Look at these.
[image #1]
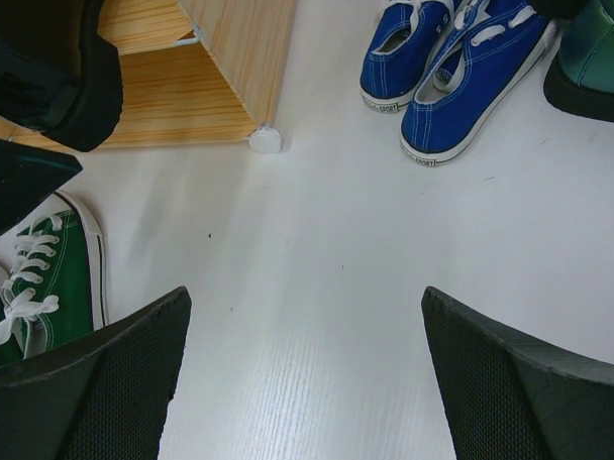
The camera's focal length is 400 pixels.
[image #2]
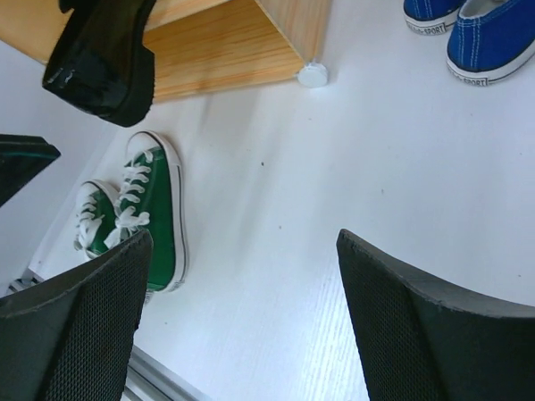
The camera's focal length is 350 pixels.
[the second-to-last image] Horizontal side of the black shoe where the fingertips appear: right
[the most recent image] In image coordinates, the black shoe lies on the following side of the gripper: left.
